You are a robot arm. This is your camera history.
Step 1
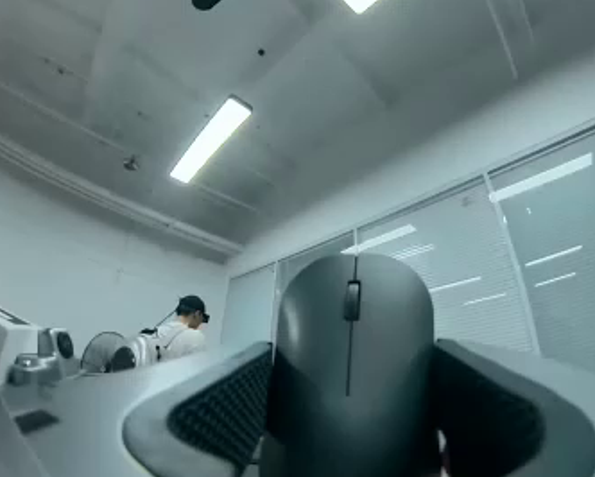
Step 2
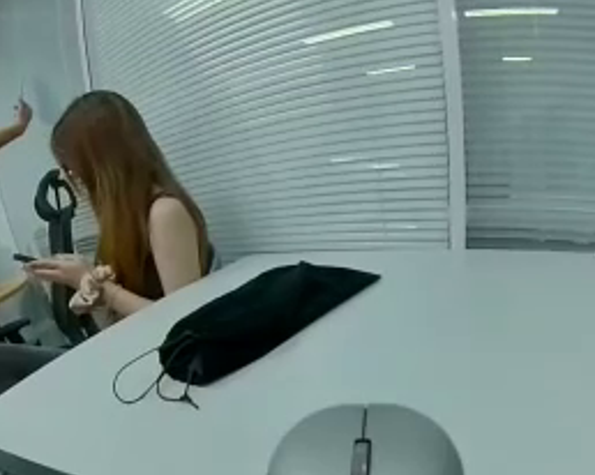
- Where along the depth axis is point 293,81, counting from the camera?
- Approximately 0.790 metres.
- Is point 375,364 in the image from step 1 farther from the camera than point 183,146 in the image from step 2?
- No.
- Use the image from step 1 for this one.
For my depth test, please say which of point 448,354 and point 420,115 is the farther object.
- Point 420,115.
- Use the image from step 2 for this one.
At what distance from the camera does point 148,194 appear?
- Approximately 0.789 metres.
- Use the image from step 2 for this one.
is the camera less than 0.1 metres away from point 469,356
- No.
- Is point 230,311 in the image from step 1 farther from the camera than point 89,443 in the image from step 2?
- Yes.
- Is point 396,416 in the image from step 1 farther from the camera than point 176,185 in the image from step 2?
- No.
